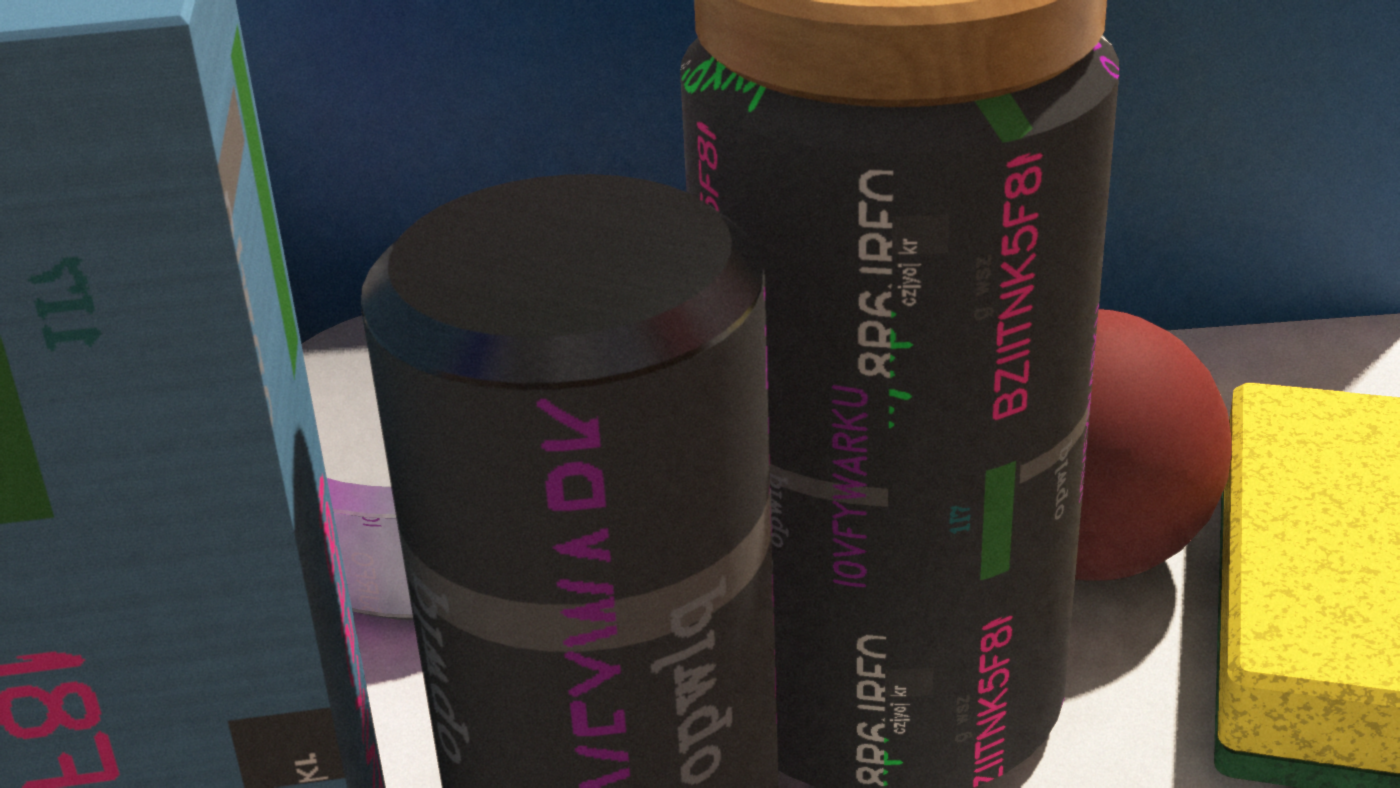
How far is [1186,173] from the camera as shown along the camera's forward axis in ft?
1.456

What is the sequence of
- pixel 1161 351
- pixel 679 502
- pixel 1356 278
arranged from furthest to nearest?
pixel 1356 278 > pixel 1161 351 > pixel 679 502

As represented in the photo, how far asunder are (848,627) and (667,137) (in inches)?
6.49

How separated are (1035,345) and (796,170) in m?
0.049

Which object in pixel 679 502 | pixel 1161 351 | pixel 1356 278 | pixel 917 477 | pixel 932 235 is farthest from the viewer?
pixel 1356 278

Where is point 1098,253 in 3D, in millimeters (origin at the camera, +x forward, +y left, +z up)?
(285, -64, 22)

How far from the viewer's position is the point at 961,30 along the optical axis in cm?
24.8

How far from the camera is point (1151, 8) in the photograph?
0.420 meters

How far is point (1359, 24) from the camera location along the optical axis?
16.75 inches

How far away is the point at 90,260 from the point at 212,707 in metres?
0.067

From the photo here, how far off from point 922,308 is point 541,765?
0.286 ft

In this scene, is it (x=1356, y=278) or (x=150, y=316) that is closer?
(x=150, y=316)

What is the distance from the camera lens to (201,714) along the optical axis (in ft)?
0.778

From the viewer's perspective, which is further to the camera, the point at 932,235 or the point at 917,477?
the point at 917,477

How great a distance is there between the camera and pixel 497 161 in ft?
1.409

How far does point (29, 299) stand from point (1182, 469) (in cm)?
22.7

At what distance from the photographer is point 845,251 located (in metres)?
0.265

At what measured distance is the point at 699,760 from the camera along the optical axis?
253 millimetres

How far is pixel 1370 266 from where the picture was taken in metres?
0.462

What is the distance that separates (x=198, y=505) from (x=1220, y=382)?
297 millimetres

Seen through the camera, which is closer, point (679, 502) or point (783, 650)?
point (679, 502)

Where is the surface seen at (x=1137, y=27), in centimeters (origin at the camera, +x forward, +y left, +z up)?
(42.2, -10.3, 8.7)

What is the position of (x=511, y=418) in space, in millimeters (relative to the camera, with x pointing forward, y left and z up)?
(217, 23, -3)
